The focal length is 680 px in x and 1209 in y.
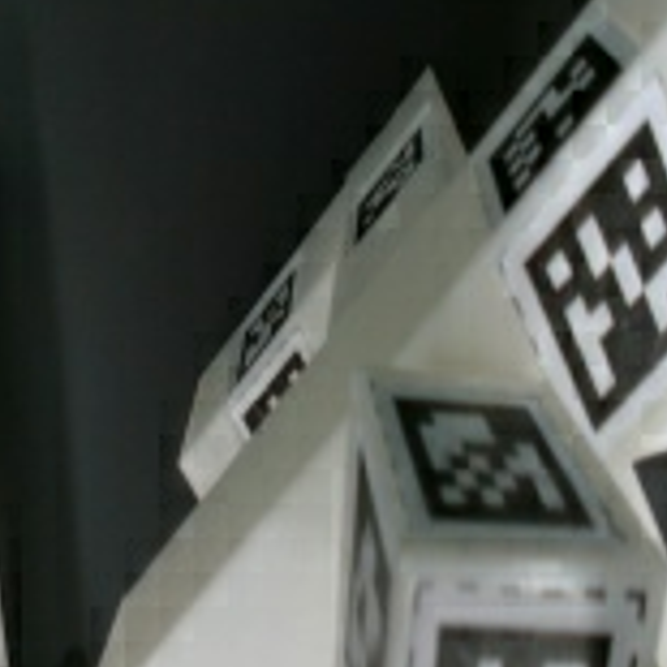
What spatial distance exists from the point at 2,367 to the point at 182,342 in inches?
2.37

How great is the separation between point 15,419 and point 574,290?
0.624ft

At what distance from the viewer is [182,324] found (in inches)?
8.47

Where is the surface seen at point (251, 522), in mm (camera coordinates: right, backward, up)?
(-14, -118, -19)

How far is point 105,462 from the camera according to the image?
0.23 m

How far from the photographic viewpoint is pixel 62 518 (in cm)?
23.3

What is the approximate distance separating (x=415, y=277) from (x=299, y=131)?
0.305 feet

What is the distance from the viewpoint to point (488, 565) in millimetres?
74

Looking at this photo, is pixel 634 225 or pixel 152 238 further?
pixel 152 238

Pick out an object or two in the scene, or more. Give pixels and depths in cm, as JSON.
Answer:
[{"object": "tagged post", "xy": [505, 595], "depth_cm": 7.5}]

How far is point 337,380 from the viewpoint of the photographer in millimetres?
118

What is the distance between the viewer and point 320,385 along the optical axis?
0.12 m

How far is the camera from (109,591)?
239 mm

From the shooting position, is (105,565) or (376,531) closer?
(376,531)

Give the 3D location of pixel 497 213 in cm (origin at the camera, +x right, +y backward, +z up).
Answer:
(2.5, -10.3, 1.0)

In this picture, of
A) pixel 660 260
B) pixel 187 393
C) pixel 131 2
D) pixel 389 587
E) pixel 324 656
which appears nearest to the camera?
pixel 389 587

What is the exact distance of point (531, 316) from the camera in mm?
100

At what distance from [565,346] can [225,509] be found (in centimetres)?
6.4
